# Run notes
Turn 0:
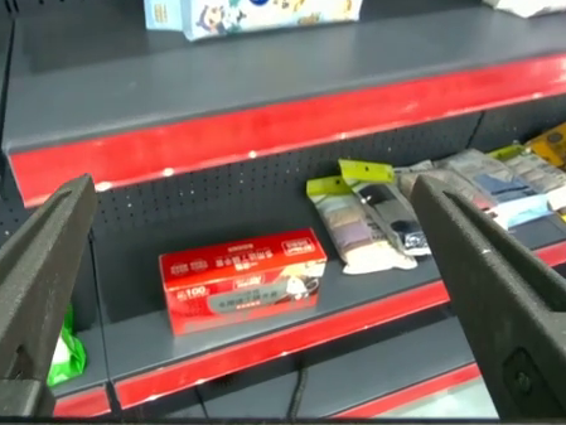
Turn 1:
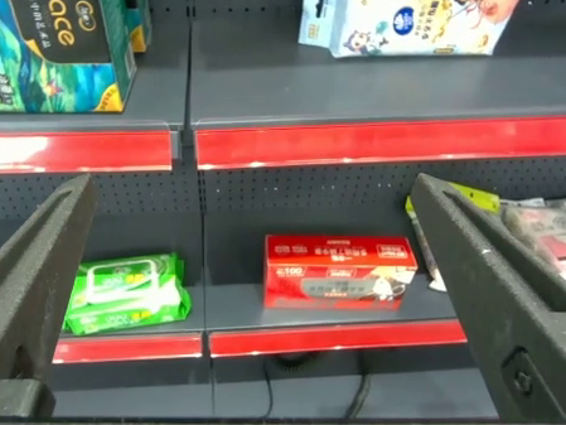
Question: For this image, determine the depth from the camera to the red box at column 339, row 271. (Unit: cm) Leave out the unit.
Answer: 65.9

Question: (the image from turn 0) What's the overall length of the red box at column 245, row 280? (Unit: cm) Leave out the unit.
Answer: 23.6

